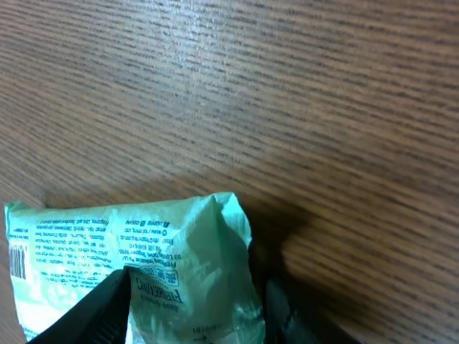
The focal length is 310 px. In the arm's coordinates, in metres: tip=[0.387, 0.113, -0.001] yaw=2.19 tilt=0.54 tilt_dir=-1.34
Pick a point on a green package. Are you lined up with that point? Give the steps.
Green package: pixel (180, 239)
Going straight down, the gripper lands at: (197, 284)
Offset right in the picture ~ 0.000 m
Offset up in the picture ~ 0.019 m
Picture right, in the arm's axes = (cos(yaw), sin(yaw)) = (cos(2.19), sin(2.19)) = (-0.580, 0.814)
Picture up, in the arm's axes = (-sin(yaw), cos(yaw)) = (-0.814, -0.580)
Move = offset right * picture right + offset up * picture up = 0.000 * (-0.580, 0.814) + 0.019 * (-0.814, -0.580) = (-0.015, -0.011) m
Target = tip + move = (0.387, 0.113) + (-0.015, -0.011) = (0.372, 0.102) m
Length of the move = sqrt((-0.015)**2 + (-0.011)**2) = 0.019 m
Lined up (within 0.02 m)? 0.019 < 0.02, so yes
